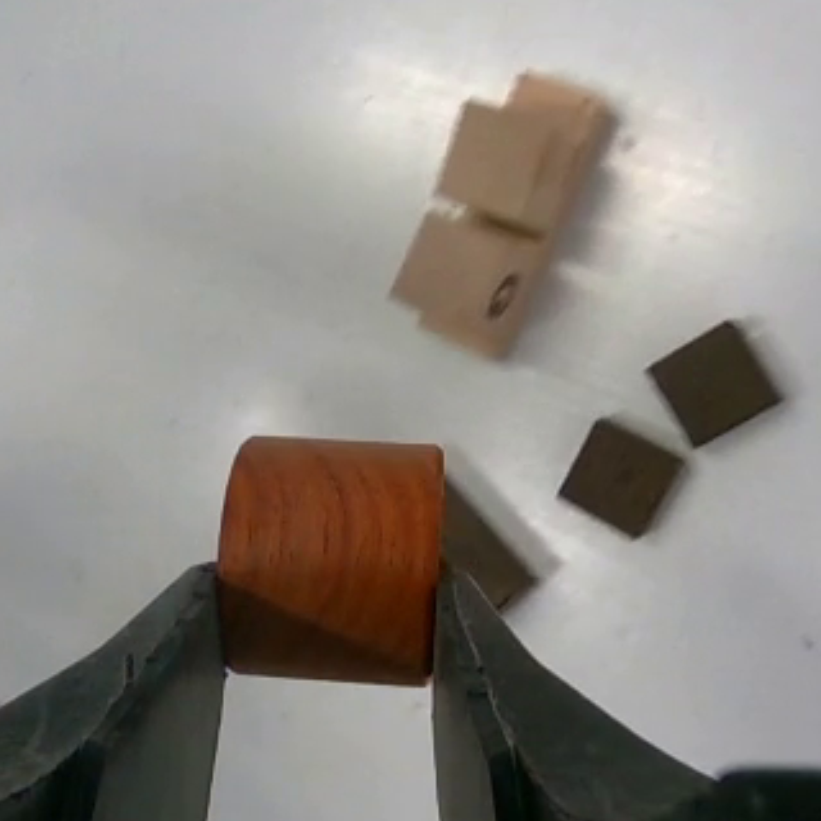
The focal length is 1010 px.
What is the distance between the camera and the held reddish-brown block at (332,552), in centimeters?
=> 14.0cm
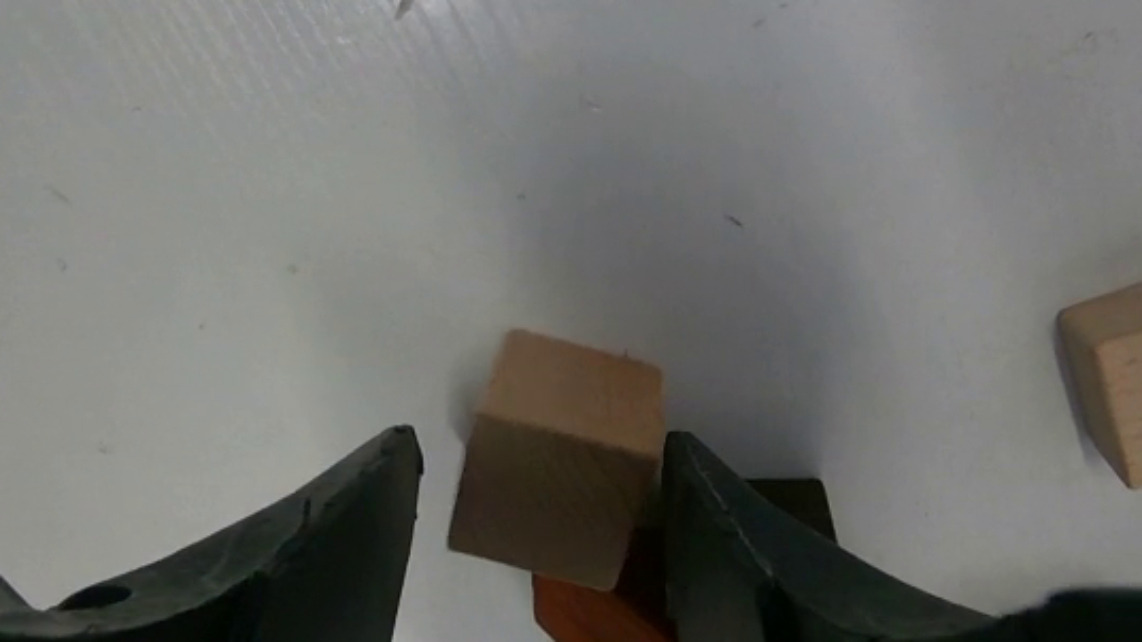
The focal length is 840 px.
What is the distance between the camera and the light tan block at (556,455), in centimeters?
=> 13.2cm
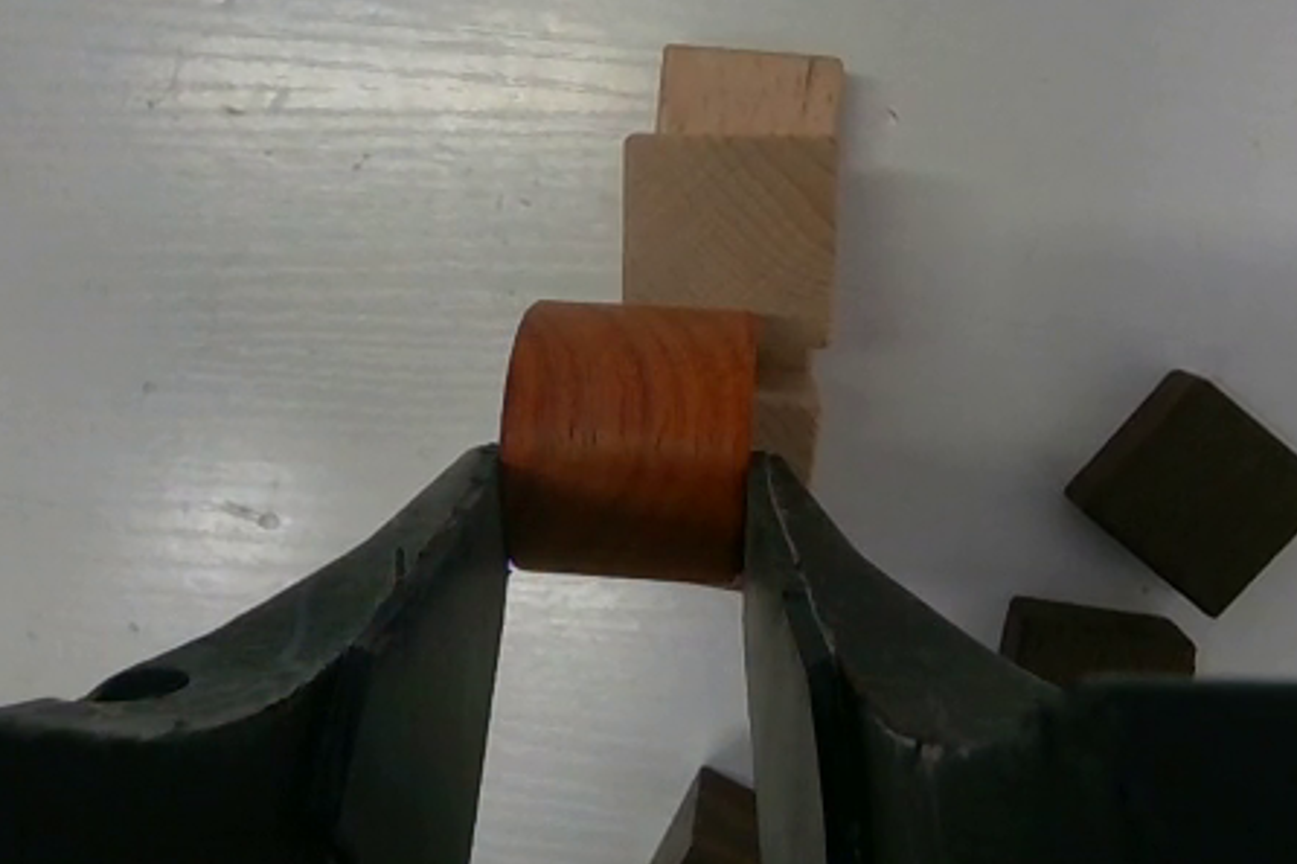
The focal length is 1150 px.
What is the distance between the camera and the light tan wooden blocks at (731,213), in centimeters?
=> 16.1cm
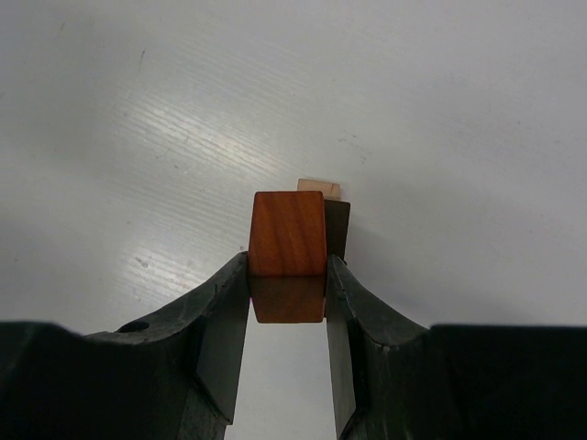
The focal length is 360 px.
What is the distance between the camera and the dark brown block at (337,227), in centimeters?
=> 18.4cm
